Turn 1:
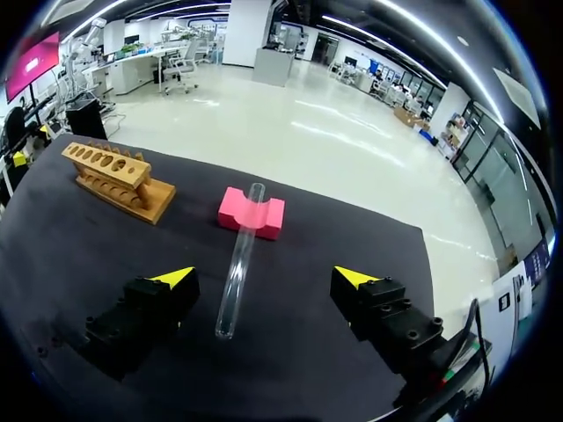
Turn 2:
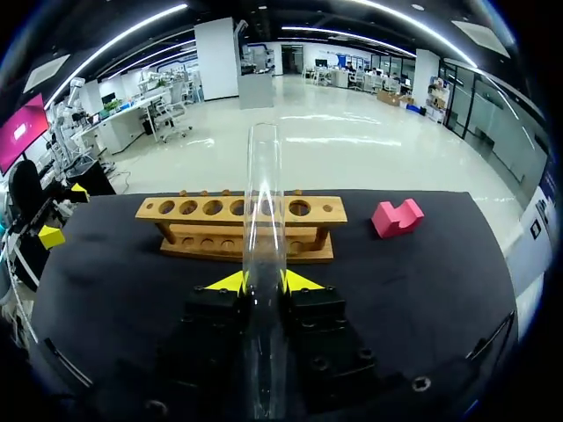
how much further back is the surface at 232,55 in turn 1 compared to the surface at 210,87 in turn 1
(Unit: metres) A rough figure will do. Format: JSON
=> {"result_m": 0.93}
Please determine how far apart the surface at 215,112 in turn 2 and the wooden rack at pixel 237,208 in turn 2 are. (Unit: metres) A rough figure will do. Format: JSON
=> {"result_m": 3.87}
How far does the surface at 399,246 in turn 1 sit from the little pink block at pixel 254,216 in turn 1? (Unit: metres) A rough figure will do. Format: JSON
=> {"result_m": 0.28}
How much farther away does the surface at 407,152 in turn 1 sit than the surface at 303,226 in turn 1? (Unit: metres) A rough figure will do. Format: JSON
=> {"result_m": 2.44}
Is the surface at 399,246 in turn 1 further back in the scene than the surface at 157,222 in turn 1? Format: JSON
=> {"result": true}
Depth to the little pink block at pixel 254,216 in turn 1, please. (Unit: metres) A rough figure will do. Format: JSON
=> {"result_m": 0.24}
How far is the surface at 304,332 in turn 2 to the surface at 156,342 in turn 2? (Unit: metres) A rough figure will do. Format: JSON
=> {"result_m": 0.21}
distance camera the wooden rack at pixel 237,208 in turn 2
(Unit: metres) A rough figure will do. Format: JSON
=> {"result_m": 0.19}
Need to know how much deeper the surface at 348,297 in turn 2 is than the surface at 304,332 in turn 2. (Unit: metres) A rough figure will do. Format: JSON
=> {"result_m": 0.13}
